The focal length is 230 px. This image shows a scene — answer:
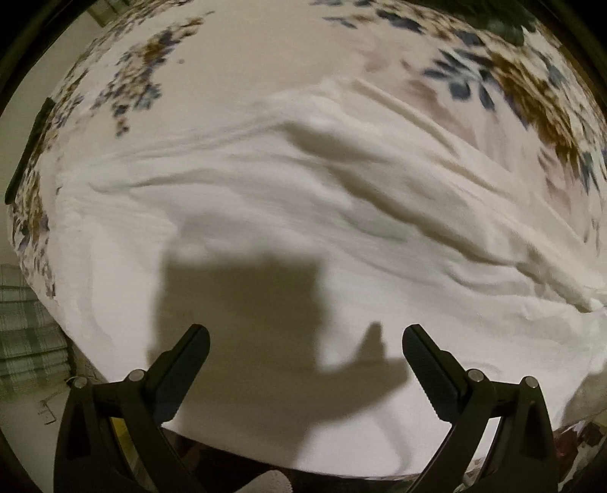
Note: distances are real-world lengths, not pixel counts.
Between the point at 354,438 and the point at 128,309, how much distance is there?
0.695 feet

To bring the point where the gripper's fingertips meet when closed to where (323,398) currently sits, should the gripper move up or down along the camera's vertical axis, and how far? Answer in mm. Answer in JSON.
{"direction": "down", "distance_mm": 63}

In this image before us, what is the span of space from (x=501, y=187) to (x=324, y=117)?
14.7 cm

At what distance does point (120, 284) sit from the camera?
0.527ft

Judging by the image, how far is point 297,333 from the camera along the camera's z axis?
0.479ft

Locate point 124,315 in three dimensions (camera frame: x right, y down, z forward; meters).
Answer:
(-0.159, 0.052, 0.155)

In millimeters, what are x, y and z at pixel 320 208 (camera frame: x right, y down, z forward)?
(9, -31, 150)

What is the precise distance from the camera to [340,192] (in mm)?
149

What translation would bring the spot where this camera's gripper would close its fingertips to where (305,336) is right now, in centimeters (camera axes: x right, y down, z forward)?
(0.0, 1.7, 1.5)

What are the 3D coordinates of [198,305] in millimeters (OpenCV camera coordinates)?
(-77, 36, 154)

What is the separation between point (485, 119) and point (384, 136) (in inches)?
4.40

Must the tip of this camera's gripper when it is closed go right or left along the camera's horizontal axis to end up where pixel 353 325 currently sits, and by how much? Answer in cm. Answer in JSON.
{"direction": "right", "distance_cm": 3.1}

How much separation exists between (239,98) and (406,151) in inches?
5.49

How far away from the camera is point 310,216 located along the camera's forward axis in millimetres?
151

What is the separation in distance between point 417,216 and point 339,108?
0.096m

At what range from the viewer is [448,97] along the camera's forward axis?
0.139 meters

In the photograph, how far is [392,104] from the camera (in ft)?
0.458

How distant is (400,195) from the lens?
0.471 ft

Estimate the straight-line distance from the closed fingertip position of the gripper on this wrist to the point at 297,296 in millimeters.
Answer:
20

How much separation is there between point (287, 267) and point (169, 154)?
14.5 cm

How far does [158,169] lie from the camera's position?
167mm

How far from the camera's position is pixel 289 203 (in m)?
0.153
